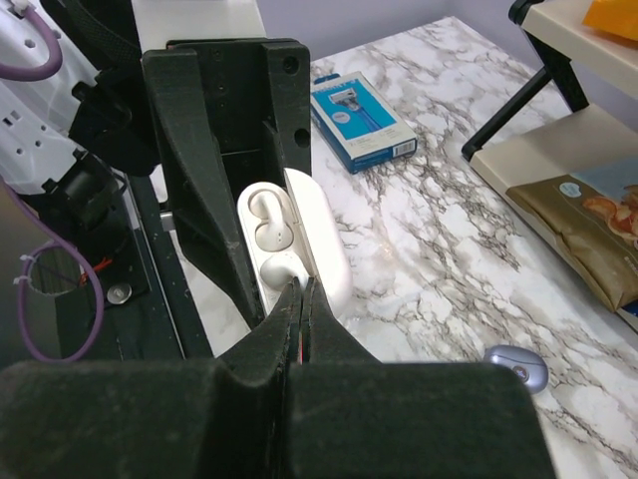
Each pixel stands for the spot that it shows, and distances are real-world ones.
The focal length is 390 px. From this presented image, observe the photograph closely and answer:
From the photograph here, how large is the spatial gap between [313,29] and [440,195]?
0.437m

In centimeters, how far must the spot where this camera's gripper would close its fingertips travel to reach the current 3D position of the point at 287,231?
2.7

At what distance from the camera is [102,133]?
0.901 ft

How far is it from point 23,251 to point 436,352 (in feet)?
1.828

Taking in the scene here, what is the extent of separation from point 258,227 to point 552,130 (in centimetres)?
59.3

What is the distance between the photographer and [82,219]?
0.426 meters

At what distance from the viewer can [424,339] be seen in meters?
0.444

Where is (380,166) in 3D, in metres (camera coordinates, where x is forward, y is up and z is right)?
(0.599, 0.115, 0.090)

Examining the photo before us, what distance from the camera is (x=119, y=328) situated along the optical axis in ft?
1.519

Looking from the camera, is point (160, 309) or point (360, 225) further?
point (360, 225)

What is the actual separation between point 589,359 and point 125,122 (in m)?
0.503

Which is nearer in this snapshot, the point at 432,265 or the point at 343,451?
the point at 343,451

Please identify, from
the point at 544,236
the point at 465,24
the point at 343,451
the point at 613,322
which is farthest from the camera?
the point at 465,24

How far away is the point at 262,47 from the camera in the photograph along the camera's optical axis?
17.6 centimetres

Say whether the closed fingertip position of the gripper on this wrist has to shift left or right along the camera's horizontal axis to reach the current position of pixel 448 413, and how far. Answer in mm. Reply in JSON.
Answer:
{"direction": "right", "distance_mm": 16}

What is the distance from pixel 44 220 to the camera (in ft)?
1.381

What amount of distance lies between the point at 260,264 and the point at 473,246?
1.367 ft

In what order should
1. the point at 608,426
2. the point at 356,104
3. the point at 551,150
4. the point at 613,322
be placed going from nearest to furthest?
the point at 608,426 → the point at 613,322 → the point at 551,150 → the point at 356,104

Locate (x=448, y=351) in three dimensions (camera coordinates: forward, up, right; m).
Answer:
(0.436, -0.123, 0.141)

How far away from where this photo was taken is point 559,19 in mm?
382

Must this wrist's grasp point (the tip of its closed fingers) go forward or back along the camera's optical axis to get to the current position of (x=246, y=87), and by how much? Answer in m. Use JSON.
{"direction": "forward", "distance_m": 0.036}

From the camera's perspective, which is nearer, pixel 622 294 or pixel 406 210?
pixel 622 294

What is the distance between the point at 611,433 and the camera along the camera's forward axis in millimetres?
383

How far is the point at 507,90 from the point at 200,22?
668mm

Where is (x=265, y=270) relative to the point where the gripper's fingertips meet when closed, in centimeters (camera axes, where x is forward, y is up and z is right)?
(0.7, 0.8, -1.6)

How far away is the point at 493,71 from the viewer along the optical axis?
0.726m

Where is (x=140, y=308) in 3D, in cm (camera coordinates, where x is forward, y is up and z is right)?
(47.9, -8.3, -22.3)
